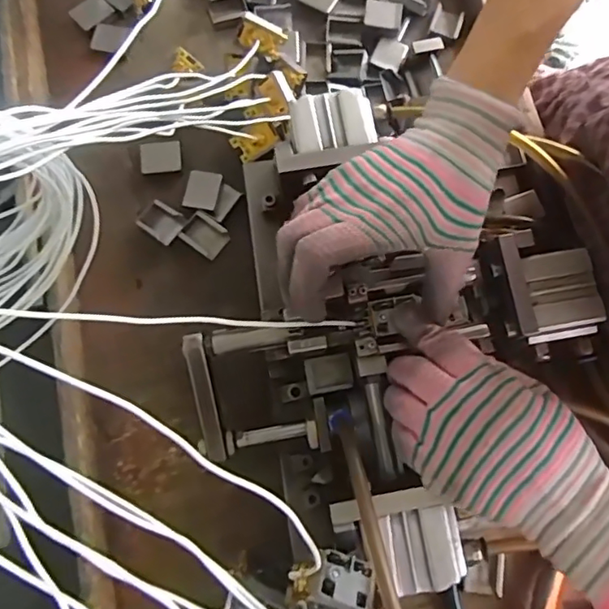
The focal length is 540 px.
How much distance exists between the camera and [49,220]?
38.1cm

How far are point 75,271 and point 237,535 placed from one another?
21.5cm

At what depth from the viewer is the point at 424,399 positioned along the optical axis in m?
0.302

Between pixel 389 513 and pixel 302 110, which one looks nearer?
pixel 389 513

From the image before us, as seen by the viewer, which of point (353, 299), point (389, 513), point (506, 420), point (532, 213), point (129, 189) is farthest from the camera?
point (129, 189)

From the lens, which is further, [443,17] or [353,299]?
[443,17]

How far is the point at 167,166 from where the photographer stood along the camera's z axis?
437 millimetres

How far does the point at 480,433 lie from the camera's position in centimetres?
27.9

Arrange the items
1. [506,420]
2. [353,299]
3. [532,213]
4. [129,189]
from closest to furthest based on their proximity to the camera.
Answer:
1. [506,420]
2. [353,299]
3. [532,213]
4. [129,189]

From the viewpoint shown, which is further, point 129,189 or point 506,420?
point 129,189

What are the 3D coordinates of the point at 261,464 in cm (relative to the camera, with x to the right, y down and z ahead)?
(-3.2, 12.1, 42.5)

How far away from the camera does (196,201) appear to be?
0.430m

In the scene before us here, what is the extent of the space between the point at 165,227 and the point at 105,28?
0.192m

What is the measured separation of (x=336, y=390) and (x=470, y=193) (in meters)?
0.166

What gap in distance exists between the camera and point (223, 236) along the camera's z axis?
43.5 centimetres

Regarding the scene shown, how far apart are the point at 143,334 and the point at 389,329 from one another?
19.6cm

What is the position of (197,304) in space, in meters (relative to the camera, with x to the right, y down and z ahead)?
(-0.084, -0.001, 0.437)

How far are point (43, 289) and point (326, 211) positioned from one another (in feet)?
0.736

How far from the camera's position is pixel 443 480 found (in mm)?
297

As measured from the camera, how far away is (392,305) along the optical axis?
13.35 inches

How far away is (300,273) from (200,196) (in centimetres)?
17.9

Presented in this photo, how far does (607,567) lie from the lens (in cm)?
27.0

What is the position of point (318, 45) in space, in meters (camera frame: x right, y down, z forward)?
(0.012, -0.228, 0.460)
